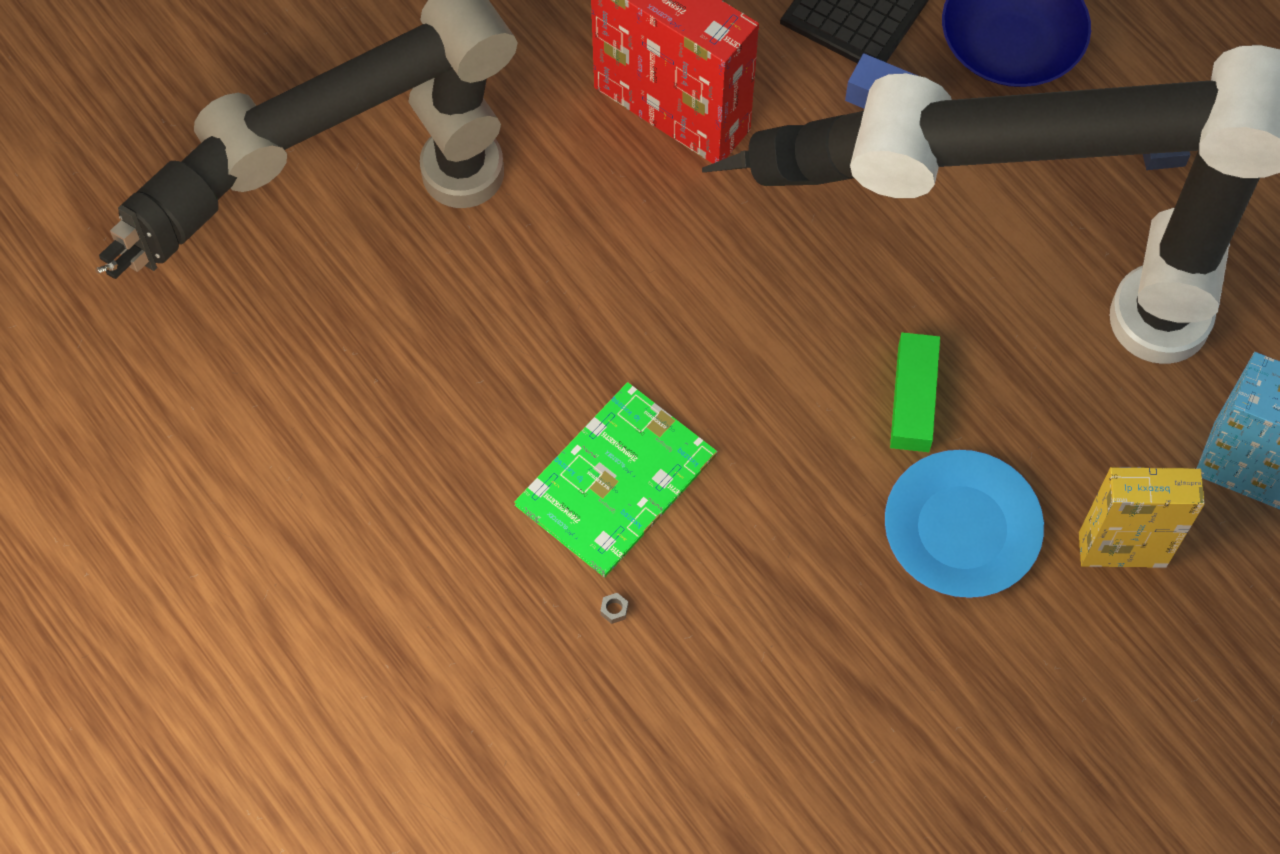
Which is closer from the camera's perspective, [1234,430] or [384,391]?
[1234,430]

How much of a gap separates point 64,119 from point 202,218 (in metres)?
0.341

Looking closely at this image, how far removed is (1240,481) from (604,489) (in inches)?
25.92

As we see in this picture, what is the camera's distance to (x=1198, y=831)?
2.180 m

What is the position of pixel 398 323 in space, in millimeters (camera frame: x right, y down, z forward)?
(-261, -112, 2410)

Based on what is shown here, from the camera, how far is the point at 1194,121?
2.021 metres

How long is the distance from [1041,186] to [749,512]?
0.514 m

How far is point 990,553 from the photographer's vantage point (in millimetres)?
2295

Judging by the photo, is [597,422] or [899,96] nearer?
[899,96]

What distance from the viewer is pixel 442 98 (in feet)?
7.604

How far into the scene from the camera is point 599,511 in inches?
90.90

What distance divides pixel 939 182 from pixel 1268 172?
0.511 m

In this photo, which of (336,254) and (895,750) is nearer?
(895,750)

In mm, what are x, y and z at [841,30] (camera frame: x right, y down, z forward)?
(230, -453, 2544)

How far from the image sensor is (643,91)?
8.078 ft

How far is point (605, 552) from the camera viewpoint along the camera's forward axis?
2.290 metres

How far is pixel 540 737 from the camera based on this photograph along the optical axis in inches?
87.40
